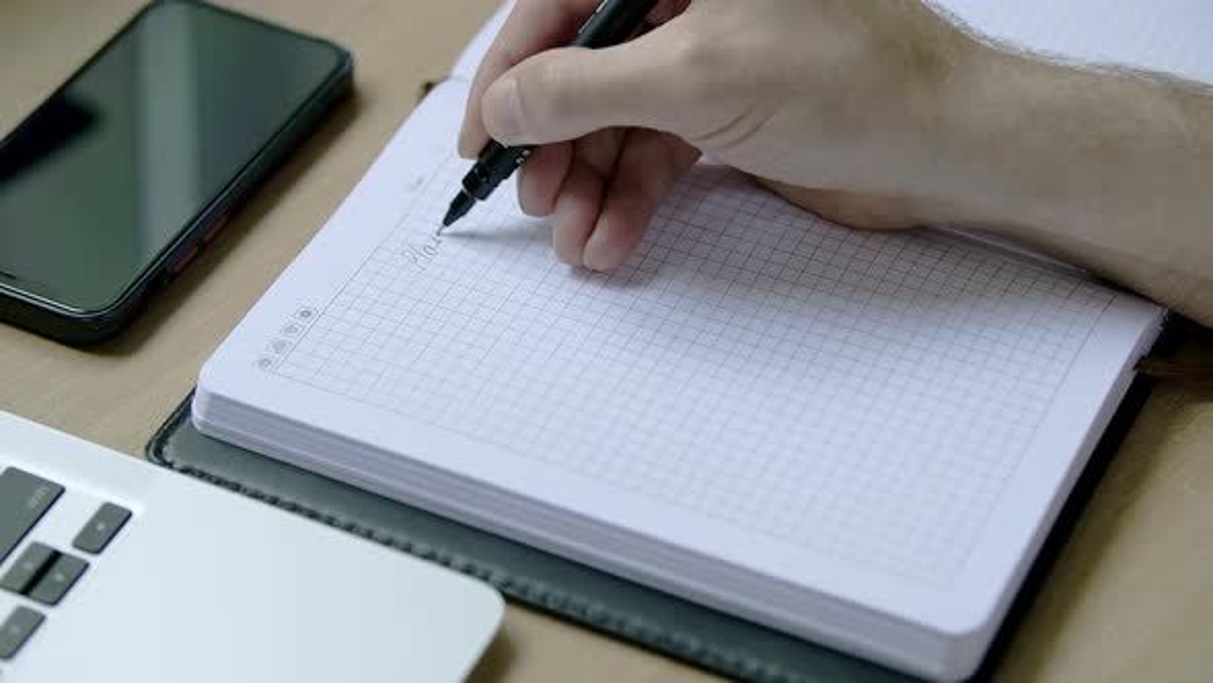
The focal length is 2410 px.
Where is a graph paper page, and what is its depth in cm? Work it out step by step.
Position in the image: (685, 365)
Edges: (249, 315), (1088, 414)
Span in the image = sqrt((1088 - 249)^2 + (414 - 315)^2) = 845 px
Real span: about 14.5 cm
Depth = focal length * real span / span in the image = 2410 * 14.5 / 845 = 41.4 cm
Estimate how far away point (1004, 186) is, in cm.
42.4
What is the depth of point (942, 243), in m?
0.43
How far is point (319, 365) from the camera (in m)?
0.42
